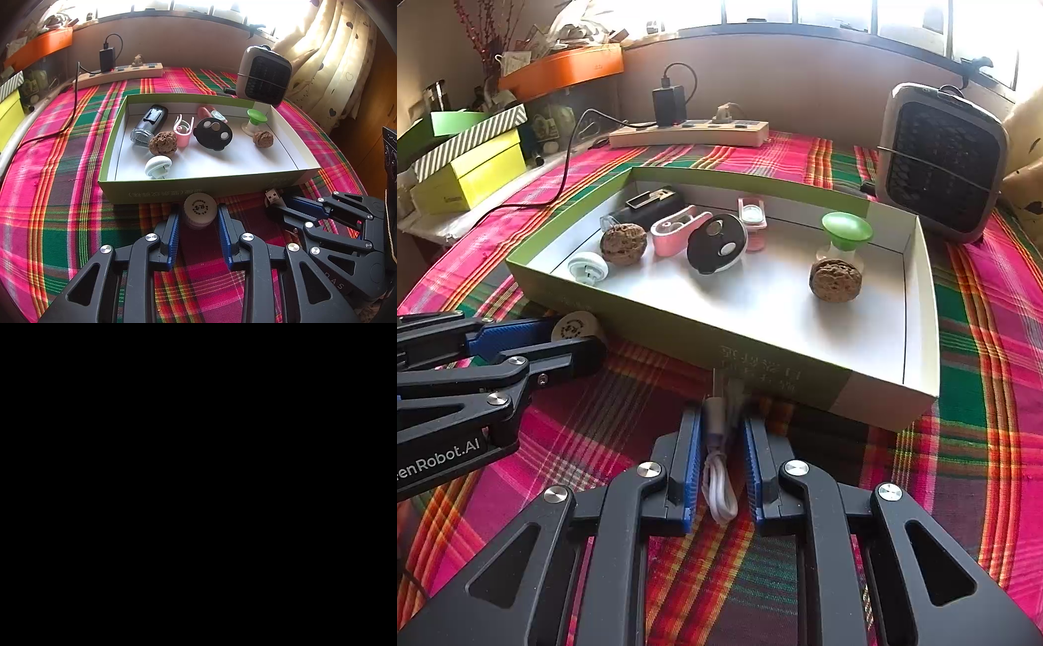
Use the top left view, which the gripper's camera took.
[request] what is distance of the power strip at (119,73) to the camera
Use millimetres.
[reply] 291 millimetres
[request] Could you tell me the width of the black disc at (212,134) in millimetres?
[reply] 45 millimetres
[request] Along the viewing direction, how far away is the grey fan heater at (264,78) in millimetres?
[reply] 252 millimetres
